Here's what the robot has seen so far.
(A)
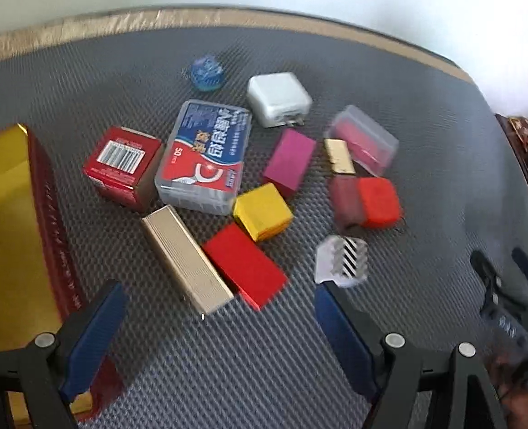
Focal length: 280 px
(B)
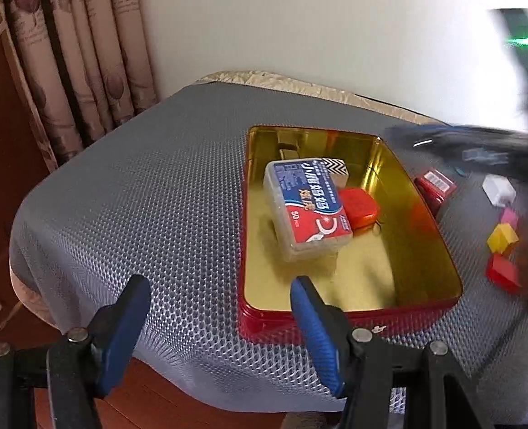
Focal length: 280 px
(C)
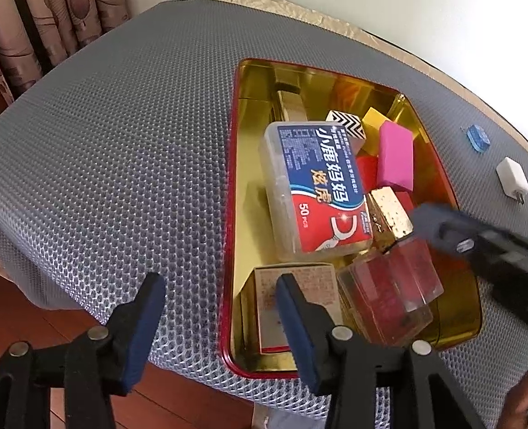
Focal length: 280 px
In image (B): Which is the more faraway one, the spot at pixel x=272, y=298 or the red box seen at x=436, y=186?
the red box seen at x=436, y=186
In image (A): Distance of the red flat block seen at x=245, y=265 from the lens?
0.181 meters
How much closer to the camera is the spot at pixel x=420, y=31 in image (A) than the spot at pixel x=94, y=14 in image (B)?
0.070 meters
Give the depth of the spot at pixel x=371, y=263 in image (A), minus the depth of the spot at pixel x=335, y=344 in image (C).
0.146 meters
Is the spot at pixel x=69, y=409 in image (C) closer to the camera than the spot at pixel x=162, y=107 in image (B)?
yep
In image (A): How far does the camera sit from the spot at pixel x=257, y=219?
0.183 meters
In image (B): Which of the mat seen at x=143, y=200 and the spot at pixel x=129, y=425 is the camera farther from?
the spot at pixel x=129, y=425
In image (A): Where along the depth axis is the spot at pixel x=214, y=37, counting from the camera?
0.323 meters
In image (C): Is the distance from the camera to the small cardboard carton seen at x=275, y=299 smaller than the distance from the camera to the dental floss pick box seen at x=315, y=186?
yep
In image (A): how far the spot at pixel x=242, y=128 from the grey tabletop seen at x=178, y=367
0.181 meters
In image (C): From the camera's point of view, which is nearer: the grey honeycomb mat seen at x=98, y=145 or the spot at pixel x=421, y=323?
the spot at pixel x=421, y=323
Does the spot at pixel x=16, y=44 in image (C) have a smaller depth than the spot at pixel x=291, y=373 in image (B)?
nope
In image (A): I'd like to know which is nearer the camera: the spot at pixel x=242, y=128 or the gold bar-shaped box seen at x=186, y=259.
the gold bar-shaped box seen at x=186, y=259
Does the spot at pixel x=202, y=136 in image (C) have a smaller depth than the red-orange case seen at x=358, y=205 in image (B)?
yep
